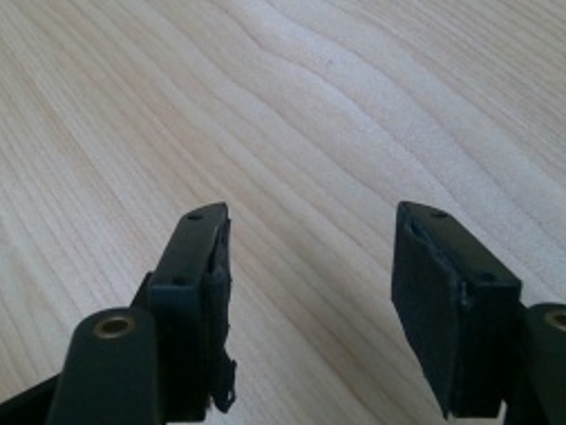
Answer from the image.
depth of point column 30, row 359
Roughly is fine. Approx. 14 cm
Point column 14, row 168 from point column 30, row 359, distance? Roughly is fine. Approx. 6 cm
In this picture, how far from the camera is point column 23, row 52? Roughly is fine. Approx. 18 cm
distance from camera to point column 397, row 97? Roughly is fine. Approx. 15 cm
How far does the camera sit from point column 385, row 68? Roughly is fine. Approx. 16 cm
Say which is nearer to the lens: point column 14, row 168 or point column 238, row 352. Point column 238, row 352
